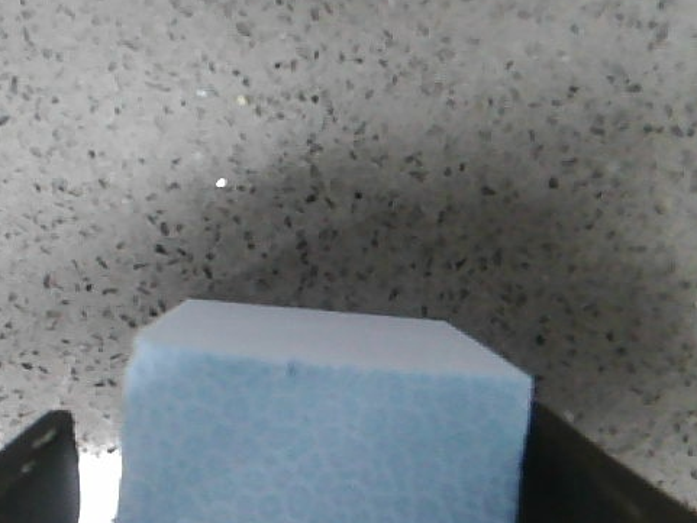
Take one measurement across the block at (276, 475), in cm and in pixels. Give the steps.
True size ~ 5.7 cm
Edge pixels: (123, 462), (516, 496)
Apparent size = sqrt((516 - 123)**2 + (496 - 462)**2) = 394 px
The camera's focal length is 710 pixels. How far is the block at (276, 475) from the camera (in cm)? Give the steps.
Depth = focal length * true size / apparent size = 710 * 5.7 / 394 = 10.3 cm
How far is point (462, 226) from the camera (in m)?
0.163
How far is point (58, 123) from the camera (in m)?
0.161
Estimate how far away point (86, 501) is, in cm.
16.5
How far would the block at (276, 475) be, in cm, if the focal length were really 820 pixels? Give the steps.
Depth = focal length * true size / apparent size = 820 * 5.7 / 394 = 11.9 cm
